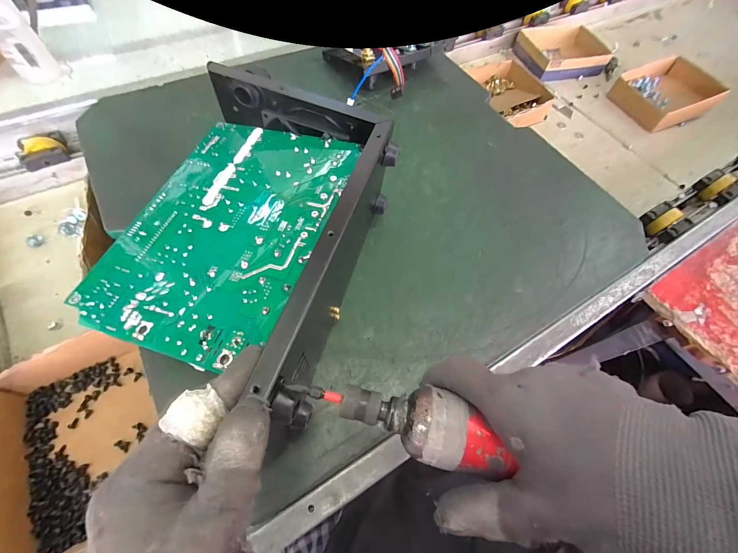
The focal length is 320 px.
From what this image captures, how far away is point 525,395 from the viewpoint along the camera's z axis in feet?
0.505

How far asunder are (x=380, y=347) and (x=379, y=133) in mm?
204

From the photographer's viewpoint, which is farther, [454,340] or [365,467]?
[454,340]

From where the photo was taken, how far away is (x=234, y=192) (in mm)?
283

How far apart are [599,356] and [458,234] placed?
32.3 centimetres

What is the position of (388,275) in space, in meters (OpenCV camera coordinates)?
(0.022, -0.001, 0.364)

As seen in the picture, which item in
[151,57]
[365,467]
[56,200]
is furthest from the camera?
[151,57]

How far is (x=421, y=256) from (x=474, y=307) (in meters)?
0.082

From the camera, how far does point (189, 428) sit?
15.7 cm

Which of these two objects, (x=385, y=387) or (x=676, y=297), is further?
(x=676, y=297)

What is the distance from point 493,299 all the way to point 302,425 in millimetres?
236

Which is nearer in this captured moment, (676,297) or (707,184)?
(676,297)

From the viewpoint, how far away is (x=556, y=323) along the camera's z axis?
1.158ft

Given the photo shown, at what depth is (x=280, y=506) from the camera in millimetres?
260

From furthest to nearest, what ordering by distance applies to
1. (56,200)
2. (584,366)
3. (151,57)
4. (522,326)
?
(151,57) → (56,200) → (522,326) → (584,366)

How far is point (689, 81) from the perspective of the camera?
0.677m

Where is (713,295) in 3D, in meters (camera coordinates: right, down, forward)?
(0.423, 0.023, 0.392)

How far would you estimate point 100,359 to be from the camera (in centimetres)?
37.7

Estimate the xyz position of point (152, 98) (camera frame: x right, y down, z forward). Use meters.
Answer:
(-0.320, -0.265, 0.474)

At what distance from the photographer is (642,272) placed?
392 mm

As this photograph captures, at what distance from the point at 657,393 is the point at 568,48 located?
84.2 cm

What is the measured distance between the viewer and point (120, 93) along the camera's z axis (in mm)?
477

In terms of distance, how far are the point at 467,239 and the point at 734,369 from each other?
316 millimetres
